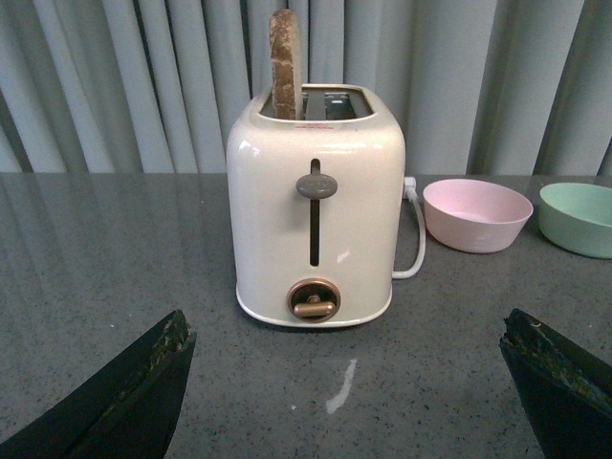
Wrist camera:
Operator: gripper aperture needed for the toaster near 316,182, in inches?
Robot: 4.7
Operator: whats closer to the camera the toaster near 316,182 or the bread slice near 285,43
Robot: toaster
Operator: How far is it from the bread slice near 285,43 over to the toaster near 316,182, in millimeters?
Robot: 131
